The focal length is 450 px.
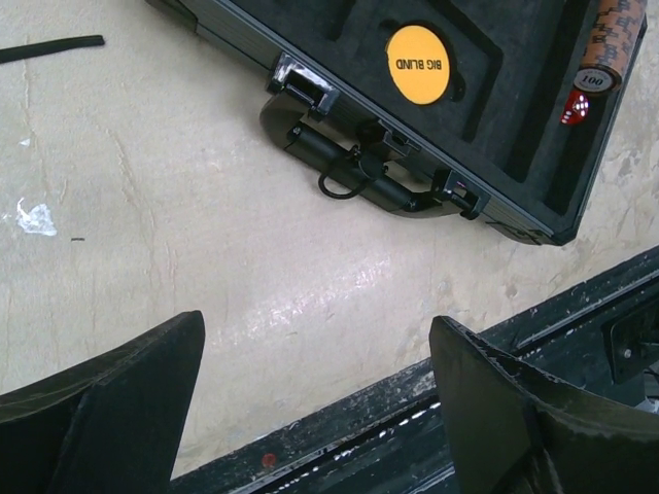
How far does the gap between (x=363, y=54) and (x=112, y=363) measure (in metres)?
0.213

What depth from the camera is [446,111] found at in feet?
0.918

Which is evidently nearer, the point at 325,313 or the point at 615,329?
the point at 325,313

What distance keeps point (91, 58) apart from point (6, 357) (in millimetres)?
170

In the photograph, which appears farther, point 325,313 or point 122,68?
point 325,313

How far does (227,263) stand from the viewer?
0.286 m

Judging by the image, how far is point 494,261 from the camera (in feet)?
1.243

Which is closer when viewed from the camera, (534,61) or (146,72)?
(146,72)

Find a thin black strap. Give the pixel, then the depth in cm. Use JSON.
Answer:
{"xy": [0, 57], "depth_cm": 22.6}

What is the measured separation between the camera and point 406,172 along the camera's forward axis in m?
0.315

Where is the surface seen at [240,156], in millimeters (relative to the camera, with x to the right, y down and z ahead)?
(-56, -57, 282)

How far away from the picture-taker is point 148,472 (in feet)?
0.344

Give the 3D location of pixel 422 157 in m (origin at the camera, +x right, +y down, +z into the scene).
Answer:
(0.057, -0.054, 0.270)

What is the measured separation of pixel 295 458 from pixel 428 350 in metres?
0.133

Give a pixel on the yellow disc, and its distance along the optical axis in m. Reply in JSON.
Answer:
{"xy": [418, 64], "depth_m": 0.271}

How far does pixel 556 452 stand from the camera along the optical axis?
0.063 meters

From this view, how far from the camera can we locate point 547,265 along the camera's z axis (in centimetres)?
40.5

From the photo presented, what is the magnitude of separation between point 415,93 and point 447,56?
3.5cm

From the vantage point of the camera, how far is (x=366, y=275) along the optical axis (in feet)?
1.077
